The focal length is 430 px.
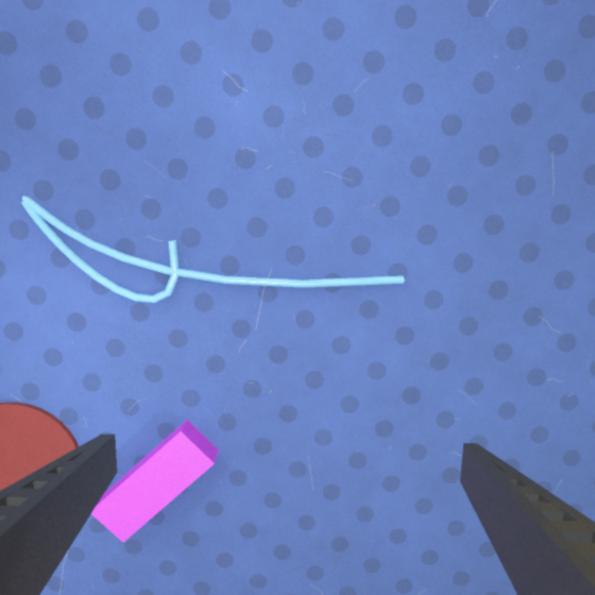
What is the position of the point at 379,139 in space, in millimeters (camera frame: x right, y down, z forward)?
(52, -99, 269)

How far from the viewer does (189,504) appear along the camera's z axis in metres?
0.313

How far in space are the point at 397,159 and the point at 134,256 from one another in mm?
181

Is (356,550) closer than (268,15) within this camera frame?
No

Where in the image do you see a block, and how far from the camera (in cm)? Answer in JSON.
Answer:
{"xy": [155, 480], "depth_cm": 29.0}

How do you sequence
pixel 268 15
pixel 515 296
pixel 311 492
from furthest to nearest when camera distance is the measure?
pixel 311 492, pixel 515 296, pixel 268 15

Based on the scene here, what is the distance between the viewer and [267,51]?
0.851ft

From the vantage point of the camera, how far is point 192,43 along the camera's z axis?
25.8 centimetres

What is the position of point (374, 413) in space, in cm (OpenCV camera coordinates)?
(5.4, 8.2, 30.1)

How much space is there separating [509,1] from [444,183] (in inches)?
4.31

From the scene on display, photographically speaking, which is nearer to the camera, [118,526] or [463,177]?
[463,177]

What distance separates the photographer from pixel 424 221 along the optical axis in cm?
27.8

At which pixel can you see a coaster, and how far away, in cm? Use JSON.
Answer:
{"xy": [30, 440], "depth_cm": 29.9}

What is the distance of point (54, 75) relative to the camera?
0.261 meters

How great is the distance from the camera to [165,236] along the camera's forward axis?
0.279 meters

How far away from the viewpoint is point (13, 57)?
0.851 ft

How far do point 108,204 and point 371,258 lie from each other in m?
0.173

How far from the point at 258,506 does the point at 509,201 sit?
273 mm

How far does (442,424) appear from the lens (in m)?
0.303
